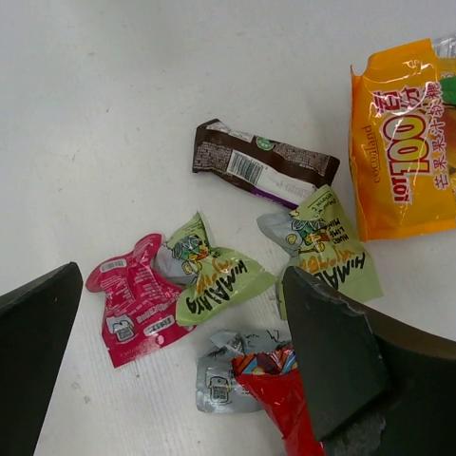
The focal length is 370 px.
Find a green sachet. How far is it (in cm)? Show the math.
Location: (220, 277)
Edges: (167, 241), (230, 304)
Span in the image = √((230 − 167)² + (304 − 241)²) = 89 px
Actual span ≈ 7.5 cm
Depth = focal length × actual span / span in the image = 370 × 7.5 / 89 = 31.2 cm
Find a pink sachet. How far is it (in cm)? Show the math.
Location: (138, 327)
Edges: (120, 255), (155, 349)
Span in the image = √((155 − 120)² + (349 − 255)²) = 100 px
Actual span ≈ 8.6 cm
Depth = focal length × actual span / span in the image = 370 × 8.6 / 100 = 31.8 cm
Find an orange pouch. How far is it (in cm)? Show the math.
Location: (426, 142)
Edges: (425, 40), (425, 233)
Span in the image = 233 − 40 = 193 px
Actual span ≈ 12.9 cm
Depth = focal length × actual span / span in the image = 370 × 12.9 / 193 = 24.7 cm
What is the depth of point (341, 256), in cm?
30.4
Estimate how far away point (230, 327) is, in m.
0.317
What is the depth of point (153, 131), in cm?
35.6
